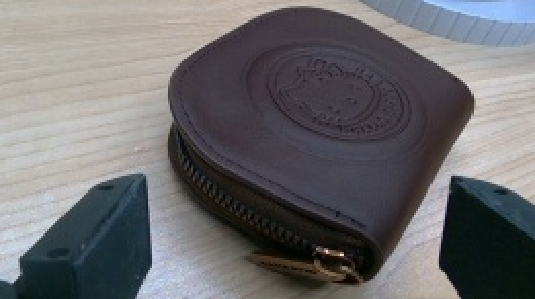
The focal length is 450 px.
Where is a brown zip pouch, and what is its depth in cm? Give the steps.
Position in the image: (322, 117)
Edges: (179, 67), (417, 204)
Span in the image = √((417 − 179)² + (204 − 67)²) = 275 px
True span ≈ 8.4 cm
Distance = focal length × true span / span in the image = 450 × 8.4 / 275 = 13.7 cm
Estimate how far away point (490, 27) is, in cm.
23.8
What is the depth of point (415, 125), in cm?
14.7
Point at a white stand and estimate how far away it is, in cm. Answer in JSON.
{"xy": [509, 15], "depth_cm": 24.3}
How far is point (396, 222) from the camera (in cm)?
12.2
